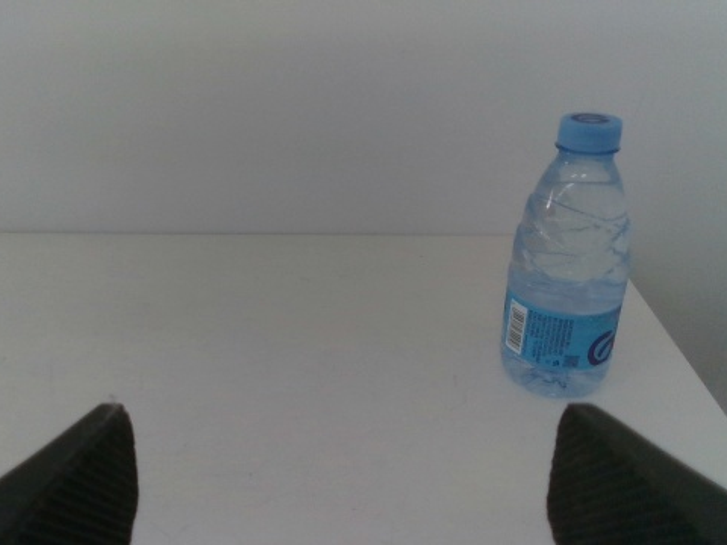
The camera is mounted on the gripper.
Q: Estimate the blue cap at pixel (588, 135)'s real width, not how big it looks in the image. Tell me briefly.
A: About 3.0 cm across.
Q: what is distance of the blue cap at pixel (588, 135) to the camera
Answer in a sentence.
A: The camera is 35.3 cm from the blue cap at pixel (588, 135).
